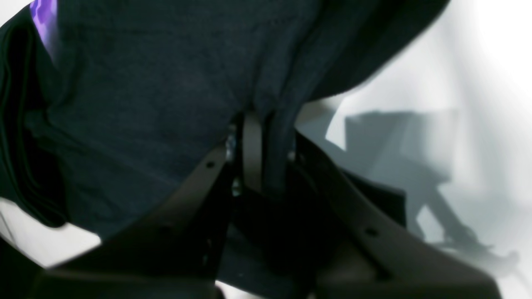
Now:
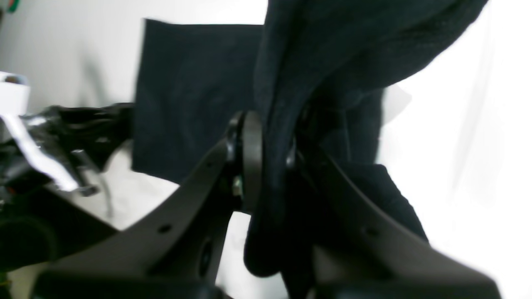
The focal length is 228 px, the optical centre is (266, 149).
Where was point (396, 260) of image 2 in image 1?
on the gripper
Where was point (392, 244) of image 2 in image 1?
on the gripper
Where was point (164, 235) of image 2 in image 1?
on the gripper
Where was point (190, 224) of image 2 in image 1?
on the gripper
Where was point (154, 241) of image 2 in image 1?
on the gripper
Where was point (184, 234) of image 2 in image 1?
on the gripper
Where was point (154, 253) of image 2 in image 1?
on the gripper
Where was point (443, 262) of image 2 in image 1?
on the gripper
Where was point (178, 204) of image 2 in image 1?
on the gripper
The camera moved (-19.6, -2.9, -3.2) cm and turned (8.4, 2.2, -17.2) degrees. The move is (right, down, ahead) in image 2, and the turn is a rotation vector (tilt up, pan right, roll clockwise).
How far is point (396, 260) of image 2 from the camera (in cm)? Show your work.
Match in image 1: it moves with the camera, so can't triangulate
Estimated depth: about 4.9 cm
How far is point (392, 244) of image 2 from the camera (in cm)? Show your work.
Match in image 1: it moves with the camera, so can't triangulate
Estimated depth: about 5.3 cm
